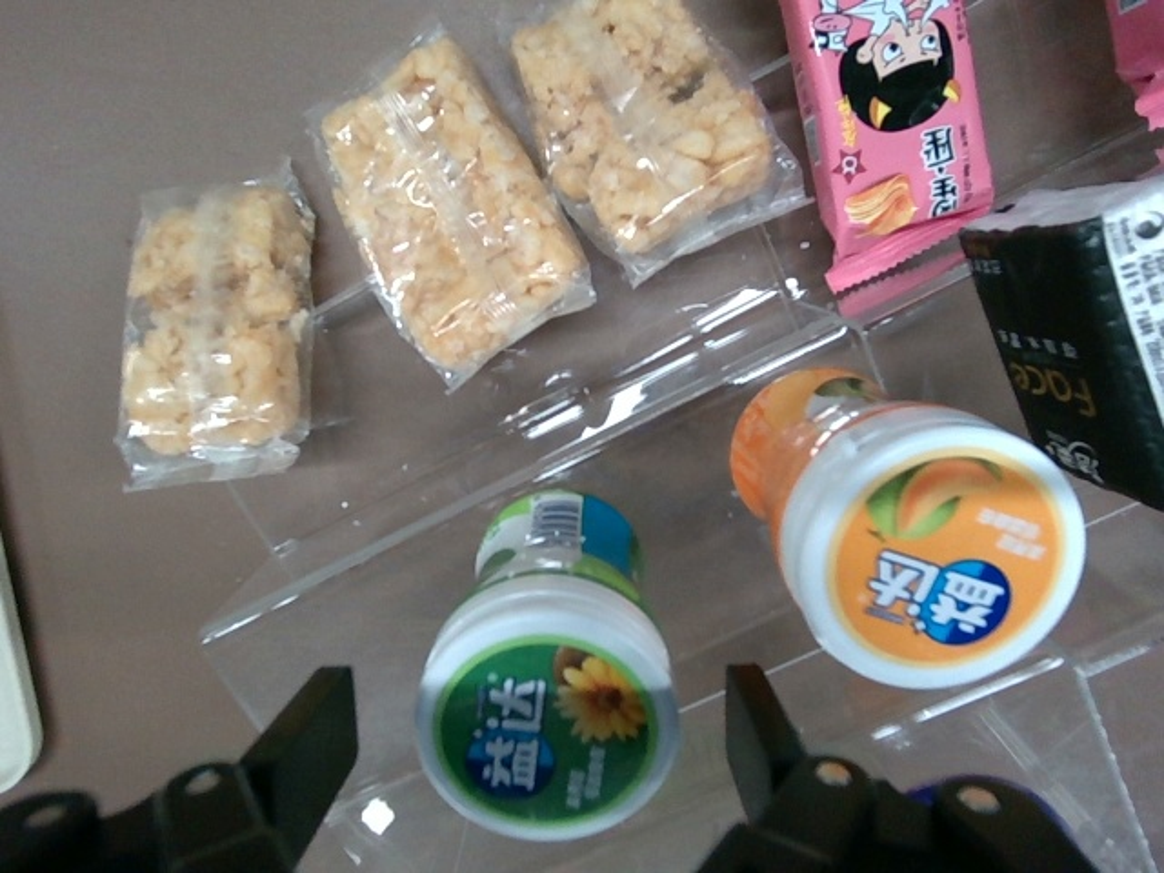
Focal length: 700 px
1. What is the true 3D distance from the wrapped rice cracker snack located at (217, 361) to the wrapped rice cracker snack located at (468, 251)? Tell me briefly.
3.8 inches or so.
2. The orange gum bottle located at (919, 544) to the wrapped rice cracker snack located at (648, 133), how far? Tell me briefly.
Estimated: 6.3 inches.
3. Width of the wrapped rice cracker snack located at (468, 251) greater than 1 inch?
Yep
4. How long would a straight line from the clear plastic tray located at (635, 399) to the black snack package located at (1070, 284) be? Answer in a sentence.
The distance is about 6.3 inches.
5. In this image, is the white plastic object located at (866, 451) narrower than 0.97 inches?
Nope
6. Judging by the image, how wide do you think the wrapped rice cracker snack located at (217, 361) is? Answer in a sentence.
I'd put it at 2.6 inches.
